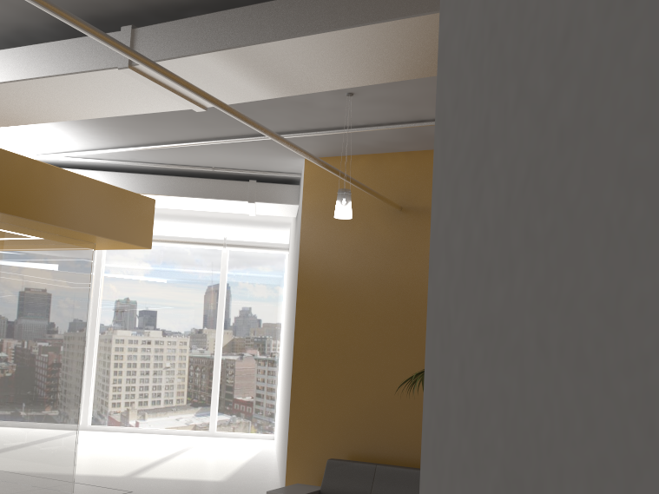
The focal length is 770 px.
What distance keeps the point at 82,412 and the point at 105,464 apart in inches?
203

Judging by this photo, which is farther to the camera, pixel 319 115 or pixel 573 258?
pixel 319 115

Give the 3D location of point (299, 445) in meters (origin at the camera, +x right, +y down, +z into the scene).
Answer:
(-0.37, 2.48, 9.50)

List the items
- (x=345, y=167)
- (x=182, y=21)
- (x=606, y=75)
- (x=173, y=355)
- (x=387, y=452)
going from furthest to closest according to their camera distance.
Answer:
(x=173, y=355) > (x=345, y=167) > (x=387, y=452) > (x=182, y=21) > (x=606, y=75)

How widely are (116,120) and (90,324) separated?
31.6 feet

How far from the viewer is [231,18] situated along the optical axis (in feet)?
17.9

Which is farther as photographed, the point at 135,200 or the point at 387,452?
the point at 135,200

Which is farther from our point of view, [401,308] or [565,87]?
[401,308]

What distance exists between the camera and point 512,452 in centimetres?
112

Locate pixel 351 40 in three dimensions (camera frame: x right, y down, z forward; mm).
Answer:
(145, -1384, 5220)

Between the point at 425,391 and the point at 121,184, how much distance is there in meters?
9.89

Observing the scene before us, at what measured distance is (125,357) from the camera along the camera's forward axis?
17.4 m

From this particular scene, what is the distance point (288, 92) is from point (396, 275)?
3.64 m

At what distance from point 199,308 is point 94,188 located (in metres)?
8.35

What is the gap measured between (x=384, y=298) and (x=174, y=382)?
9.43 m

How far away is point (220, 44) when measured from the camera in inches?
215

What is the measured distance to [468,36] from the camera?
1.58m

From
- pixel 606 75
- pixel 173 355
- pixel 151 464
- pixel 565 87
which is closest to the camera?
pixel 606 75

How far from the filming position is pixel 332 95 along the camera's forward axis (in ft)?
25.0

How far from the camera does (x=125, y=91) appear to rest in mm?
6378

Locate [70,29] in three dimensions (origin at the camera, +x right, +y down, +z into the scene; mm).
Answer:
(-2138, -1791, 6403)

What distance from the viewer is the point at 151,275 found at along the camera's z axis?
58.1 feet

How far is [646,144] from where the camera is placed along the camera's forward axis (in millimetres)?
785
